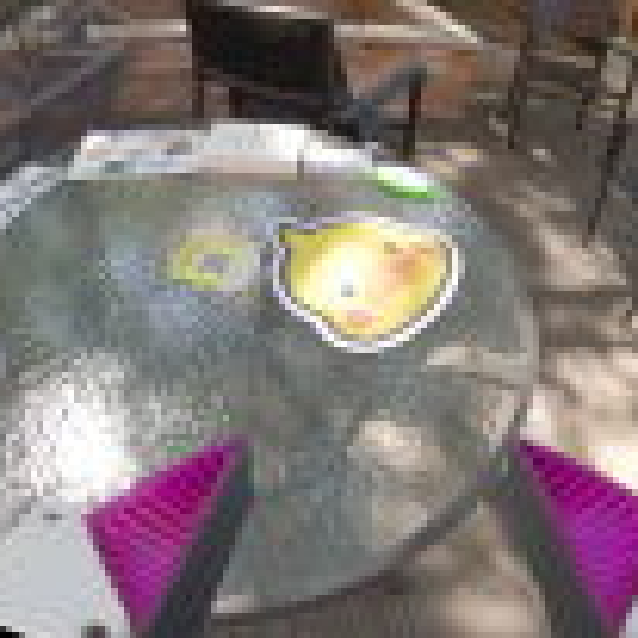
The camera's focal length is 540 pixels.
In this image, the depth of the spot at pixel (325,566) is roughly 0.39 metres.
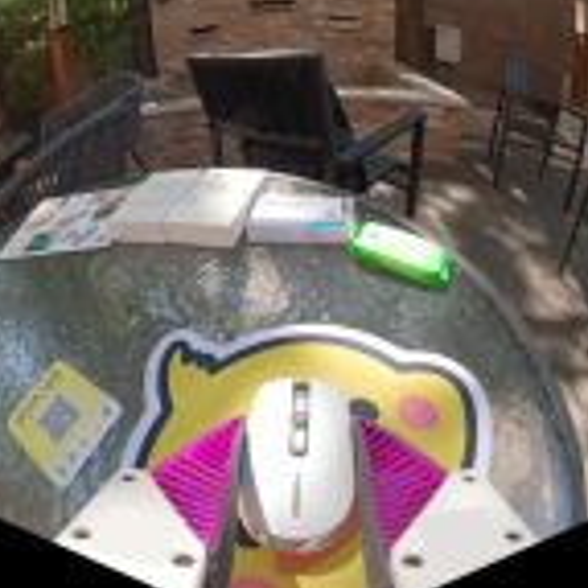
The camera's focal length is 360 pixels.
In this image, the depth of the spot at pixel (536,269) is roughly 1.42 metres.
